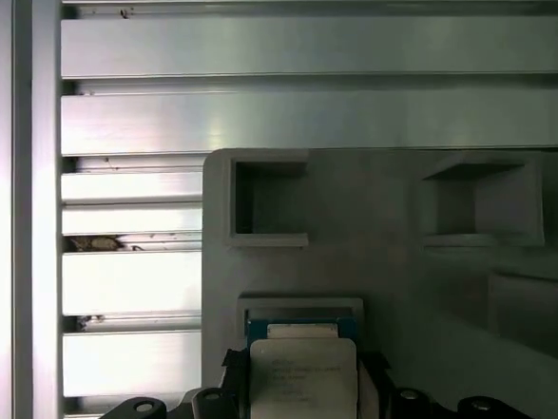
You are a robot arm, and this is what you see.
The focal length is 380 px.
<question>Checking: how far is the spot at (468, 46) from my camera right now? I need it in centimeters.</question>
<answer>approximately 19.8 cm</answer>
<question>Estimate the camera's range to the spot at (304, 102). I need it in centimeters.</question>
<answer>approximately 19.4 cm</answer>
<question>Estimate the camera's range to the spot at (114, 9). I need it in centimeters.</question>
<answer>approximately 19.8 cm</answer>
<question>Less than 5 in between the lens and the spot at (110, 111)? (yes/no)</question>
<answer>no</answer>
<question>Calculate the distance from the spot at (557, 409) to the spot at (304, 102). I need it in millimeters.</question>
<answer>approximately 199 mm</answer>
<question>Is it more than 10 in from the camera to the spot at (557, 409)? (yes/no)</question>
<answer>no</answer>
